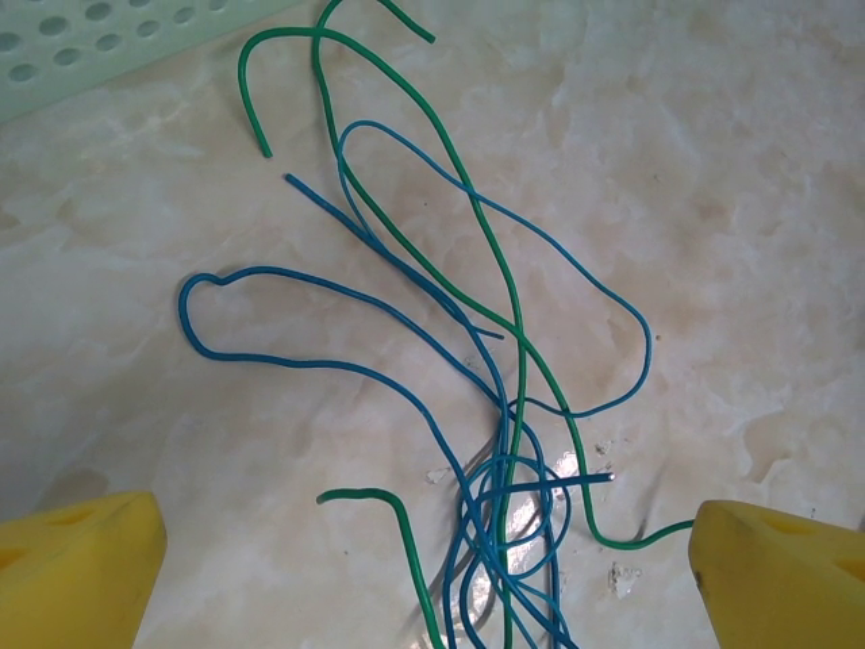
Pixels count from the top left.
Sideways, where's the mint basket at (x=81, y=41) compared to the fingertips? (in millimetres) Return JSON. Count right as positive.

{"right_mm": -119}

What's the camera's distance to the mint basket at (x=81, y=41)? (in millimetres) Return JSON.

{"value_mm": 180}

